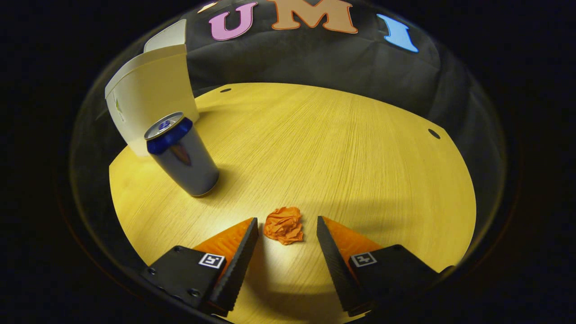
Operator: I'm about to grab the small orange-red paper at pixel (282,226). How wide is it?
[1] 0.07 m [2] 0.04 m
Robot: [2]
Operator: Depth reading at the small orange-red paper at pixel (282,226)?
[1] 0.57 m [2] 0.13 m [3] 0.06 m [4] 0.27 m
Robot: [2]
